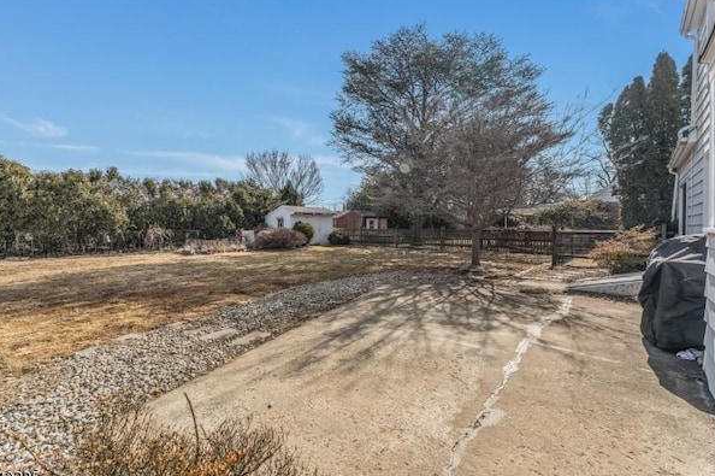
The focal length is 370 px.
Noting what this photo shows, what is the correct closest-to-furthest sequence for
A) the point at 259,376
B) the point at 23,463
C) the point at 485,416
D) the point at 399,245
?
1. the point at 23,463
2. the point at 485,416
3. the point at 259,376
4. the point at 399,245

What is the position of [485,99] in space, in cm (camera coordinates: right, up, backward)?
(360, 389, -1031)

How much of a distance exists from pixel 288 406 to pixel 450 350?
2.01m

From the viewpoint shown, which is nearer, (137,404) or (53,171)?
(137,404)

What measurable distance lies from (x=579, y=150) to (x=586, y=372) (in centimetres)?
792

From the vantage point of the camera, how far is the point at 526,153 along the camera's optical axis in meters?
9.21

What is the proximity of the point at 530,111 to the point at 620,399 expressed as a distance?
8.35 m

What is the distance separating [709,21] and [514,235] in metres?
10.8

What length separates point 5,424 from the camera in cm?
258

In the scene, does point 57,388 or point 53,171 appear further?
point 53,171

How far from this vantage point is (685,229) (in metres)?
8.19

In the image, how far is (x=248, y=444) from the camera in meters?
2.17

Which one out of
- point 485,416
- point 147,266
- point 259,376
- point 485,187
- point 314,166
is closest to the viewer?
point 485,416

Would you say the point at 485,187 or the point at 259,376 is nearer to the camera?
the point at 259,376

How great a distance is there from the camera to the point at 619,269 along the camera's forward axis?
8748mm

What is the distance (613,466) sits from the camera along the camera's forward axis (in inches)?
85.5

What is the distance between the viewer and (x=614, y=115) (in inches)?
736

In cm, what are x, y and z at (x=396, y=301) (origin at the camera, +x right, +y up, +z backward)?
(70, -113, -667)

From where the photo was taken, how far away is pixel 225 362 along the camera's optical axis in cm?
389

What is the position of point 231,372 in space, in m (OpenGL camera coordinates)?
(-1.21, -1.29, -3.59)

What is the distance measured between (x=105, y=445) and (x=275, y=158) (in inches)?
1514

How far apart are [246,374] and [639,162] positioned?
61.2ft

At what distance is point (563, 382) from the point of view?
10.9 feet
